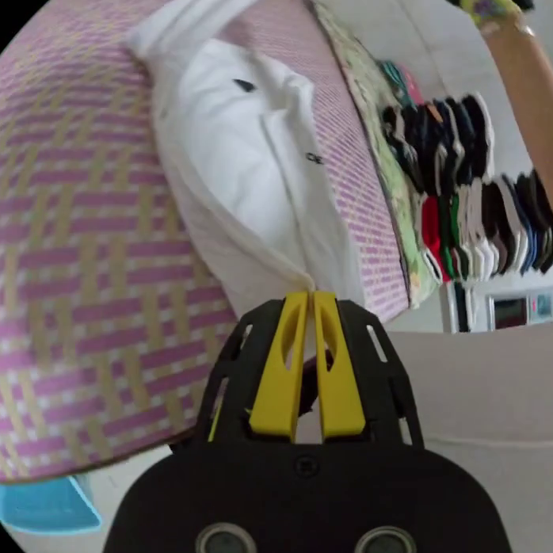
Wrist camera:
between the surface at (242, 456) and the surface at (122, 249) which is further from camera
the surface at (122, 249)

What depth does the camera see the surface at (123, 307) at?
around 20.0 cm

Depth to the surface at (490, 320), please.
around 141.4 cm

